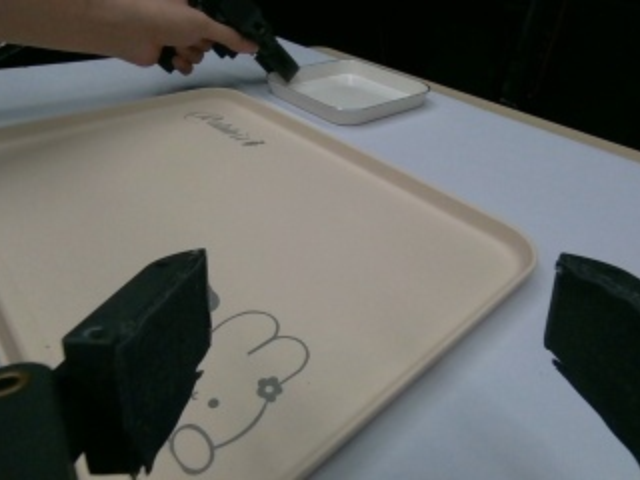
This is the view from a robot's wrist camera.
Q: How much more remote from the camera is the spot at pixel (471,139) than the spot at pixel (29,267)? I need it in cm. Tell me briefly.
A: Close to 17.0 cm.
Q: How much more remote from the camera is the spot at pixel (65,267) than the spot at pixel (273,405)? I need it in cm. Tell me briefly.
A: Close to 6.7 cm.
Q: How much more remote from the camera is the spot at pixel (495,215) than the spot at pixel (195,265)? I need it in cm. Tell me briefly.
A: Close to 23.2 cm.
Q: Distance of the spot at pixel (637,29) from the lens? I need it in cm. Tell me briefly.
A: I'd estimate 133.6 cm.
